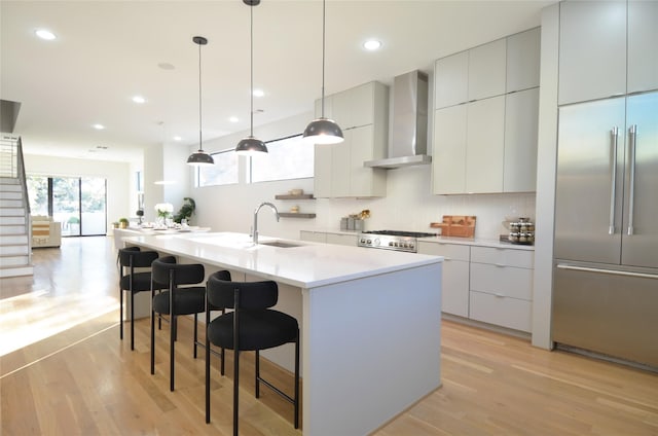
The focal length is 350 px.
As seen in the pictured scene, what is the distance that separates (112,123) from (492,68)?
720 cm

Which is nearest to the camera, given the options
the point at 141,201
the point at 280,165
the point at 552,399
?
the point at 552,399

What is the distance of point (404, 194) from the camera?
4.80 m

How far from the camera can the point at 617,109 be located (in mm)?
2686

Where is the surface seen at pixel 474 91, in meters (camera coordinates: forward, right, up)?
(3.75, 1.54, 1.34)

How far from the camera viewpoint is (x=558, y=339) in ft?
9.83

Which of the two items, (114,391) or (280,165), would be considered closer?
(114,391)

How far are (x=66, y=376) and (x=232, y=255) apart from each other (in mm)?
1492

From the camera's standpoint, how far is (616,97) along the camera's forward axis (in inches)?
106

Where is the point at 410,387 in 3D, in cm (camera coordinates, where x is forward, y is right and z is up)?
(217, 50, -104)

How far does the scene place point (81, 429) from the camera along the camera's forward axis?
193cm

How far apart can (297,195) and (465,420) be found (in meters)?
4.59

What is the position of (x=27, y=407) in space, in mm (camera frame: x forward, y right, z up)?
(2121, -1806, -1135)

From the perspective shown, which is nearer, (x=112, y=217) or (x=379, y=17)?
(x=379, y=17)

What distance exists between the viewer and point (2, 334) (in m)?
3.30

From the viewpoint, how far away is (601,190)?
2752 millimetres

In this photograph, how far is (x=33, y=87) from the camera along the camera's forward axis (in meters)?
5.12

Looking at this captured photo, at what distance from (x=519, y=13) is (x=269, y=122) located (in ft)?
16.1

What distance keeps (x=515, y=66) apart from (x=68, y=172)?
14437 millimetres

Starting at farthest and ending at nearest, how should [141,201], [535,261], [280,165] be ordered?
1. [141,201]
2. [280,165]
3. [535,261]

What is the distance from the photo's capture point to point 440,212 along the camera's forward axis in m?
4.43

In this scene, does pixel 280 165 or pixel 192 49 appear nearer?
pixel 192 49

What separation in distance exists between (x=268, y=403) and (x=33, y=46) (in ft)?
14.4
